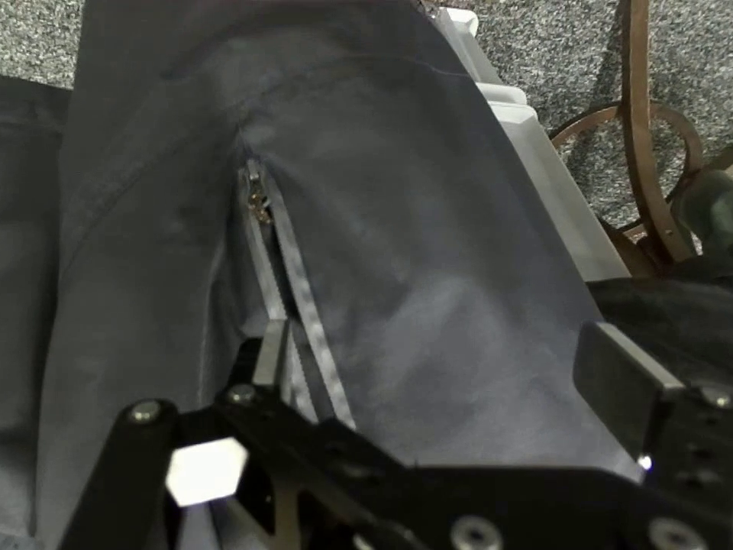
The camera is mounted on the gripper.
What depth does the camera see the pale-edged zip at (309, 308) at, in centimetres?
17.7

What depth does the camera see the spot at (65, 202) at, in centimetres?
17.6

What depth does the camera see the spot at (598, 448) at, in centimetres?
18.5

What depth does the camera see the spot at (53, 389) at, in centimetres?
16.5

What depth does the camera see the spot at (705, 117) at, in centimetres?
89.9

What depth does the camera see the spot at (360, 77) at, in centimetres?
19.6

